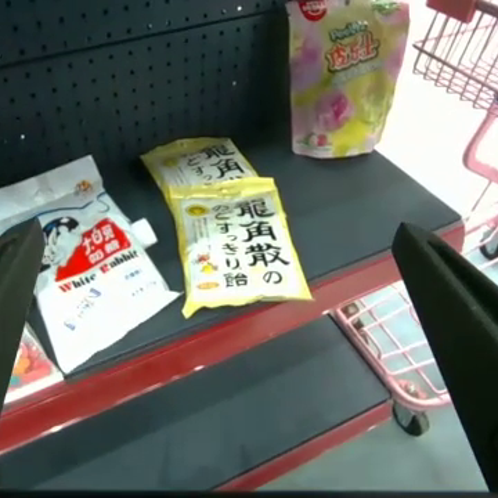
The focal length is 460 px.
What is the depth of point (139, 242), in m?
0.496
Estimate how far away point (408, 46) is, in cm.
61.1
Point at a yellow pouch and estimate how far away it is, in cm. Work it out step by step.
Location: (241, 267)
Endpoints: (179, 252), (289, 236)
Size in pixels = √((289 − 179)² + (252 − 236)²) = 111 px
Physical size ≈ 12.2 cm
Depth = focal length × physical size / size in pixels = 460 × 12.2 / 111 = 50.6 cm
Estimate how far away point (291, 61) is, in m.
0.579
